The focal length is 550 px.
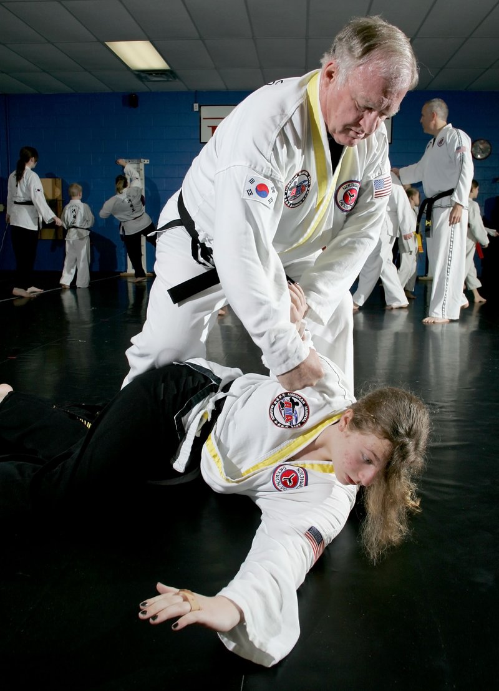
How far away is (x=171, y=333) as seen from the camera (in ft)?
6.15

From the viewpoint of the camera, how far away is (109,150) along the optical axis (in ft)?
34.2

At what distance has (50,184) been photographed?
1035 centimetres

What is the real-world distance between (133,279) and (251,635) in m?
9.04

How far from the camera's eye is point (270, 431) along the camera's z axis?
1.44m

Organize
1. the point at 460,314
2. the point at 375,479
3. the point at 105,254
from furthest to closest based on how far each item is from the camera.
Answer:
1. the point at 105,254
2. the point at 460,314
3. the point at 375,479

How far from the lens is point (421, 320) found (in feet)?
17.3

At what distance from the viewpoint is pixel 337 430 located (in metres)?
1.38

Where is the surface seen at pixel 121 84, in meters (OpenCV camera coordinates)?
(-2.27, -4.62, 9.72)

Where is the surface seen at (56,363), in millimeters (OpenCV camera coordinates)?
(-1153, 110, 3277)

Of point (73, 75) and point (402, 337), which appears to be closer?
point (402, 337)

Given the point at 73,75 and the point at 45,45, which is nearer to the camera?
the point at 45,45

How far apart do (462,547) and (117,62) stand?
900 centimetres

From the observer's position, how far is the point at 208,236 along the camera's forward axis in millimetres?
1717

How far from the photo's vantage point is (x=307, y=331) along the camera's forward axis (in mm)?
1532

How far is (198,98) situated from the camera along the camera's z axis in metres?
10.2

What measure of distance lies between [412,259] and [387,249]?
1.49 meters

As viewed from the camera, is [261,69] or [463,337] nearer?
[463,337]

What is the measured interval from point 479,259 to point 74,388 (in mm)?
9267

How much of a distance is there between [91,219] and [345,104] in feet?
25.4

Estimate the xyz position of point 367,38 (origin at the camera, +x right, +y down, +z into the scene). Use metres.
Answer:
(0.26, -0.68, 1.22)

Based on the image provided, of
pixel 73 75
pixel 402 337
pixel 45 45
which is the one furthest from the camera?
pixel 73 75

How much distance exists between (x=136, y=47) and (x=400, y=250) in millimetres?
4694
